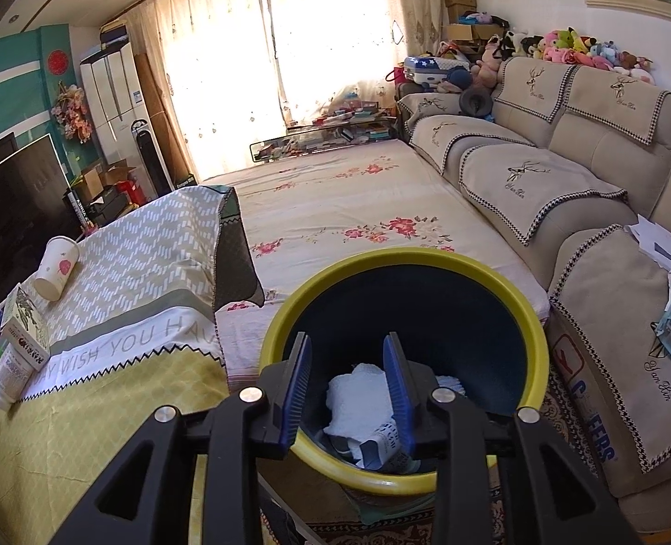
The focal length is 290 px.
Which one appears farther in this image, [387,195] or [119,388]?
[387,195]

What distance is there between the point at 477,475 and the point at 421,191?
1.513 metres

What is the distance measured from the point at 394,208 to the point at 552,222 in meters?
0.759

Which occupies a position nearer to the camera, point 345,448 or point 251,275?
point 345,448

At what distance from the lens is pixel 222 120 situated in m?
2.330

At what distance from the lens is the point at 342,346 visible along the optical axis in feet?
1.034

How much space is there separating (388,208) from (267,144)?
5.218 feet

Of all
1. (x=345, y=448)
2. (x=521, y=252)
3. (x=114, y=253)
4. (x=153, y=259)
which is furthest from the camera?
(x=521, y=252)

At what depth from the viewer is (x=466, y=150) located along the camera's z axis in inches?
46.64

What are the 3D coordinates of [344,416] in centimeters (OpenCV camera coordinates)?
(0.8, 14.5, 26.1)

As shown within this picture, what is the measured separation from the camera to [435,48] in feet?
6.423

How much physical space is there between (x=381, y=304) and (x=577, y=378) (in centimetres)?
78.8

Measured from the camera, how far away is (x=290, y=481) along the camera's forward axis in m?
0.679

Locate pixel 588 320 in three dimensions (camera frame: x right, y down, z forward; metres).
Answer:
(0.650, 0.126, 0.513)

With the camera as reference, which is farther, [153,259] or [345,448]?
[153,259]

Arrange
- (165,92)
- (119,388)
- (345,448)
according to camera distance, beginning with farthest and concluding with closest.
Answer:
(165,92)
(345,448)
(119,388)

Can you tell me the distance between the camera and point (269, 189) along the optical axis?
1798mm

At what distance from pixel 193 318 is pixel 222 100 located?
2773mm

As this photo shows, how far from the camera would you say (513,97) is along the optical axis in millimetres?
1326

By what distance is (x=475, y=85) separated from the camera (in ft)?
5.232

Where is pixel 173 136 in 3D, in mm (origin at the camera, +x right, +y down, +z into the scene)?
(-1614, -1337, 2269)

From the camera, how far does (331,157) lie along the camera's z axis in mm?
2067

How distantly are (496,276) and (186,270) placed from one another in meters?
0.307
